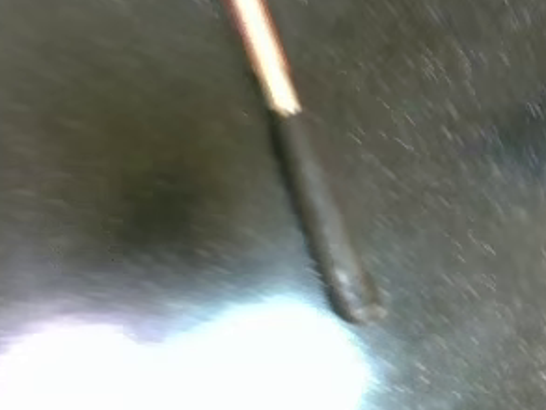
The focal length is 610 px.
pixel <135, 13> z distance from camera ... 22.9cm
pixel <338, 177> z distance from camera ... 24.0cm
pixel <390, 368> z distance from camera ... 24.3cm
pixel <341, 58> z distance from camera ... 24.1cm
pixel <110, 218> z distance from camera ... 22.6cm
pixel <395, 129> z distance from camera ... 24.4cm
